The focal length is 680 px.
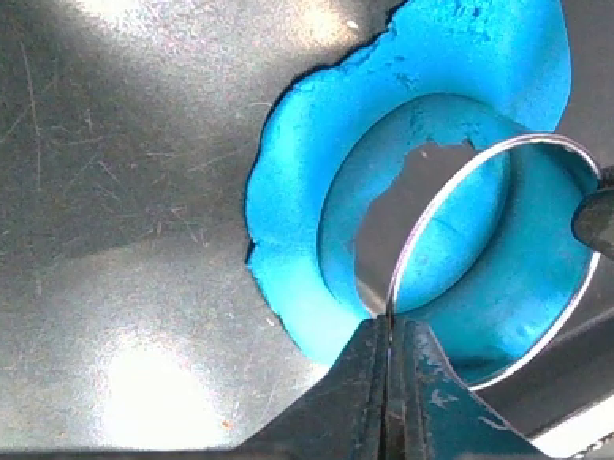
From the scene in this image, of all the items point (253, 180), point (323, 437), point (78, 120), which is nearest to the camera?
point (323, 437)

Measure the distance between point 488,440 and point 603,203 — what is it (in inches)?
3.83

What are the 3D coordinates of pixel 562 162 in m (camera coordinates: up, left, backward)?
(0.017, -0.064, -0.165)

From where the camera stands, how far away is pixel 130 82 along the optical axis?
0.457ft

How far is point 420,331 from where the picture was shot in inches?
5.06

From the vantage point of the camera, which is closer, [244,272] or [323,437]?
[323,437]

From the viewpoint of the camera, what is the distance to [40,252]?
14.7cm

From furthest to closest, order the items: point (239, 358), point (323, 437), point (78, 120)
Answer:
1. point (239, 358)
2. point (78, 120)
3. point (323, 437)

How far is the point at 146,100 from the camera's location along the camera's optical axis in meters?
0.142

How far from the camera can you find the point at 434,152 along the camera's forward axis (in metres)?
0.156

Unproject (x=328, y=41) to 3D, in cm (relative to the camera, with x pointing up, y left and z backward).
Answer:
(4.2, -0.5, -15.5)

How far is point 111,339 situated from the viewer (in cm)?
16.4

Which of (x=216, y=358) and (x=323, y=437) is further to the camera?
(x=216, y=358)

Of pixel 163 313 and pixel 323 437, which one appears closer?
pixel 323 437

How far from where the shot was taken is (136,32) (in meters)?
0.136

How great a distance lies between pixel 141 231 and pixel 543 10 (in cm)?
11.6

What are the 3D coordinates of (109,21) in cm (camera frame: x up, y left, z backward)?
(3.9, 3.6, -13.3)

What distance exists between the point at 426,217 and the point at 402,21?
0.163ft

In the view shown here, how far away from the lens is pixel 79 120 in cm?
13.9

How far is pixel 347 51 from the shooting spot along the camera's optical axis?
15.8 centimetres

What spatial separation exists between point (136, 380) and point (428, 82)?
10.2cm

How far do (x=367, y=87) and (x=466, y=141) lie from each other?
26 millimetres
